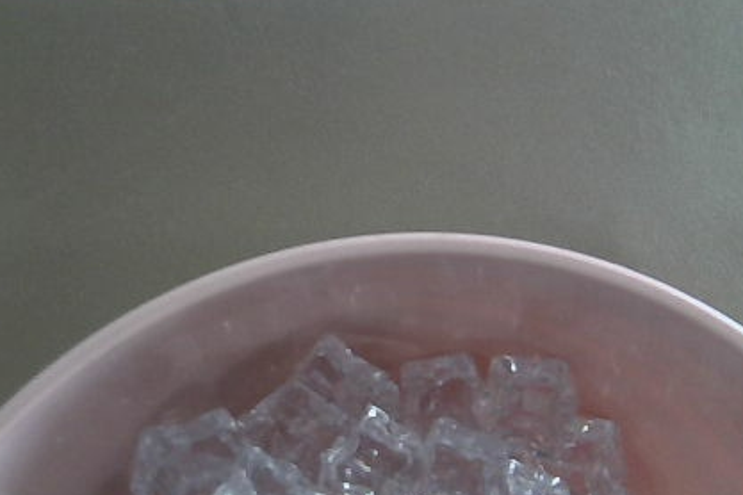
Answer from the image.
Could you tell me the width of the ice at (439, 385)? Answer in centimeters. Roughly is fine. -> 2
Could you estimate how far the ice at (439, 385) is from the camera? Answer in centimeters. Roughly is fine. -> 20
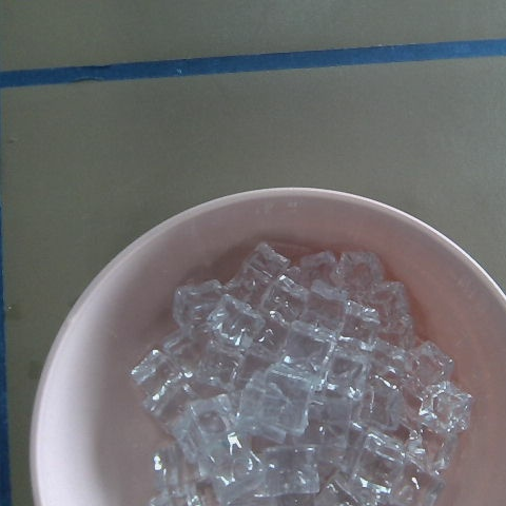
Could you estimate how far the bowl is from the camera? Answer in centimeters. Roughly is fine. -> 22
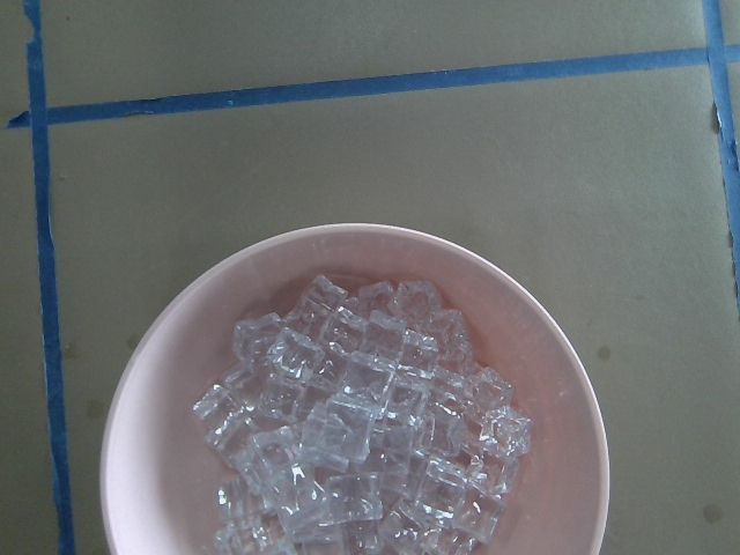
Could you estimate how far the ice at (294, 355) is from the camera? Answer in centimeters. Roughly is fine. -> 27
